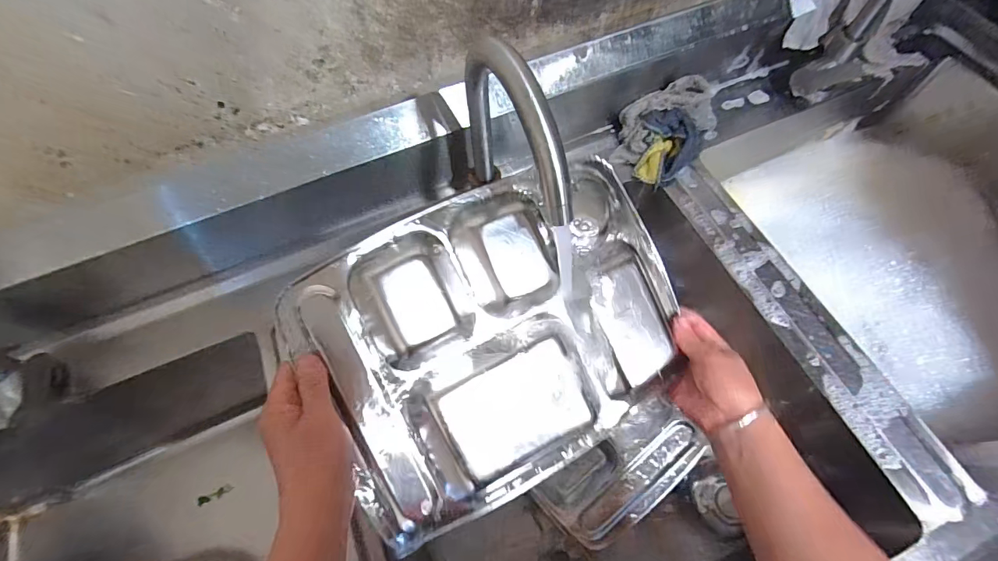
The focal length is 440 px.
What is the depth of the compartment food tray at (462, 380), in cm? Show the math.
Endpoints: (357, 465), (678, 305)
Real size ≈ 32.6 cm
Size in pixels = √((678 - 357)² + (465 - 305)²) = 359 px
Distance = focal length × real size / size in pixels = 440 × 32.6 / 359 = 40.0 cm
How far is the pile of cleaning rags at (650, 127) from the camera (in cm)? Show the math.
Endpoints: (614, 167), (709, 83)
Real size ≈ 18.1 cm
Size in pixels = √((709 - 614)² + (167 - 83)²) = 127 px
Distance = focal length × real size / size in pixels = 440 × 18.1 / 127 = 62.7 cm
